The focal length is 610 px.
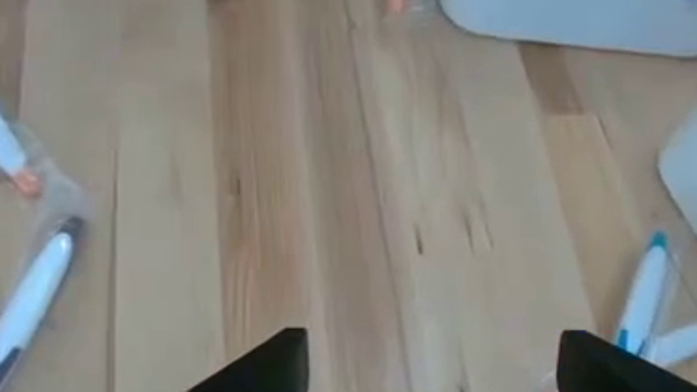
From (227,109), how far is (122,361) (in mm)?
130

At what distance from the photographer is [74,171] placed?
28.2 cm

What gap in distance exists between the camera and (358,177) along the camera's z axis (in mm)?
304

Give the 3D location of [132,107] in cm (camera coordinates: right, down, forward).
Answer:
(-10.4, -4.2, 30.2)

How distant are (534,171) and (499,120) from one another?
3.4 centimetres

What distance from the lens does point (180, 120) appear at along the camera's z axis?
11.92 inches

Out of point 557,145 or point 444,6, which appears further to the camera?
point 444,6

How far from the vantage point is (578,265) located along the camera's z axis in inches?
11.79

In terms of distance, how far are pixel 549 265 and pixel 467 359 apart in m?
0.067

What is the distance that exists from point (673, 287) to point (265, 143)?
220 millimetres

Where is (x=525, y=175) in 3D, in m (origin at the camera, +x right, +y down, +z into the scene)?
(0.094, -0.011, 0.320)

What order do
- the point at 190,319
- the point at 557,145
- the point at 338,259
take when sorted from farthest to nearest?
the point at 557,145, the point at 338,259, the point at 190,319

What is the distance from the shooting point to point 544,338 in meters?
0.279

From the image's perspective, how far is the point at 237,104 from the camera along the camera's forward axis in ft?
1.025

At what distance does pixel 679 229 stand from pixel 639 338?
0.082m

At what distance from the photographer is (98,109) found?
299mm

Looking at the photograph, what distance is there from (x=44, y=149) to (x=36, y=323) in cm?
8.3

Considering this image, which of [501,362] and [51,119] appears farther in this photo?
[51,119]

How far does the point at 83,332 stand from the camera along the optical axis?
0.250 meters

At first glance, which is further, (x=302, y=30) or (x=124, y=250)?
(x=302, y=30)

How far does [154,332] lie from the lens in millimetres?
254

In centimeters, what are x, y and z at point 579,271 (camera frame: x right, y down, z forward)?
(11.6, 3.8, 29.8)

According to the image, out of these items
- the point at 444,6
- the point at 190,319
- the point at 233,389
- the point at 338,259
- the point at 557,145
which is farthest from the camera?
the point at 444,6
